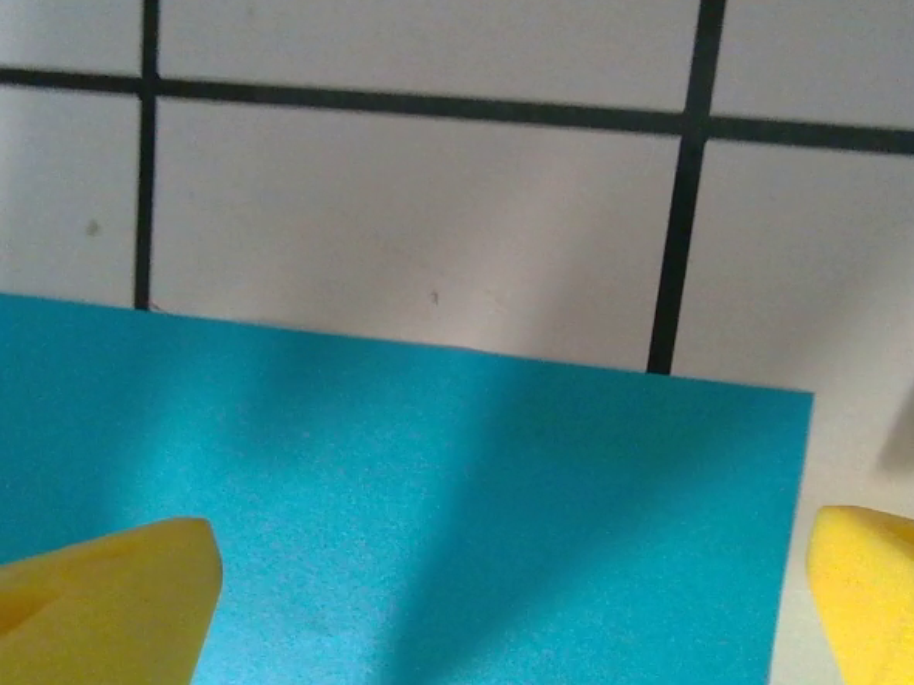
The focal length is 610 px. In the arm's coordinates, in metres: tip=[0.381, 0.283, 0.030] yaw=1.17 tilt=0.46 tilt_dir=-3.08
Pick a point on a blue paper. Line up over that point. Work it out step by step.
Blue paper: pixel (430, 514)
Where the gripper would land: (526, 508)
Offset right in the image ≈ -0.018 m
Offset up in the image ≈ -0.002 m
Image right, in the arm's axes = (cos(yaw), sin(yaw)) = (cos(1.17), sin(1.17)) = (0.390, 0.921)
Image up, in the arm's axes = (-sin(yaw), cos(yaw)) = (-0.921, 0.390)
Move = offset right × image right + offset up × image up = -0.018 × (0.390, 0.921) + (-0.002) × (-0.921, 0.390) = (-0.005, -0.017) m
Target = tip + move = (0.381, 0.283) + (-0.005, -0.017) = (0.376, 0.266) m
Length of the move = √((-0.005)² + (-0.017)²) = 0.018 m
Lined up before moving (within 0.02 m)? 0.018 < 0.02, so yes
